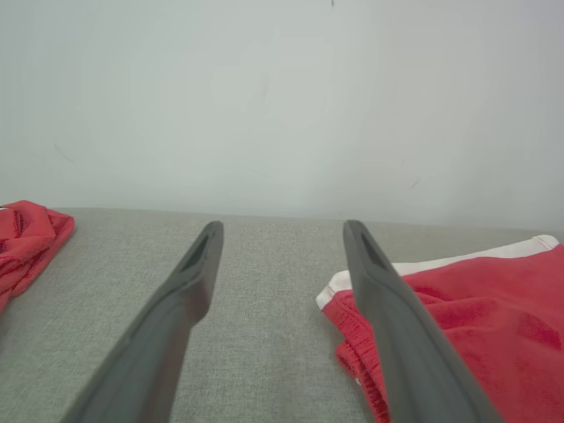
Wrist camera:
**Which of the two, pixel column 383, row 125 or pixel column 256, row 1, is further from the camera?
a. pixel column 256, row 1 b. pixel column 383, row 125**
b.

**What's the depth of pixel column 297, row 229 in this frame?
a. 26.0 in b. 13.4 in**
b.

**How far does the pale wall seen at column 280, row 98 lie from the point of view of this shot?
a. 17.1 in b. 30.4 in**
a.

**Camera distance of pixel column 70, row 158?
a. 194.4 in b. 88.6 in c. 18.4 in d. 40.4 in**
c.

